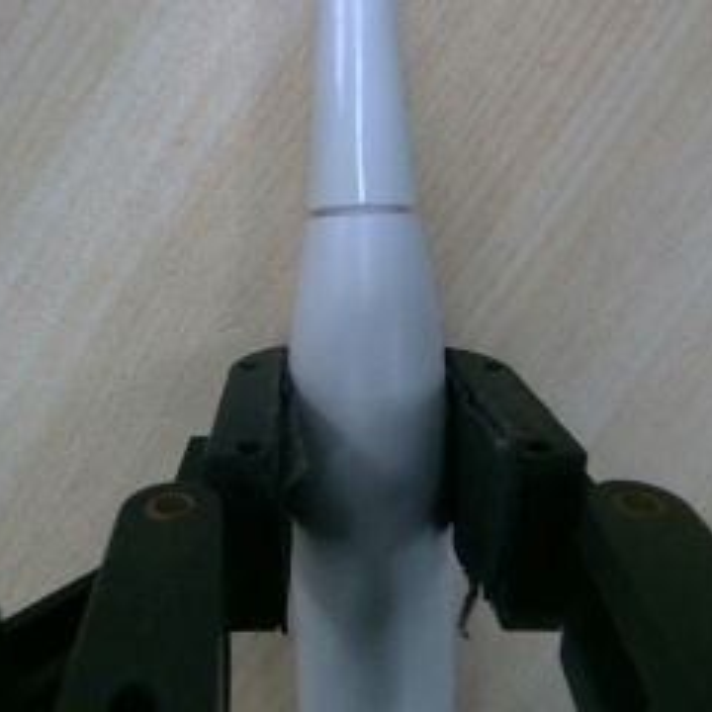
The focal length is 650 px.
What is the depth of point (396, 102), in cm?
7.9
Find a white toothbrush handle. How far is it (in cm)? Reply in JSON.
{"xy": [366, 369], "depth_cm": 8.2}
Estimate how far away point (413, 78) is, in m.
0.104
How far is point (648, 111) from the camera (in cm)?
10.6
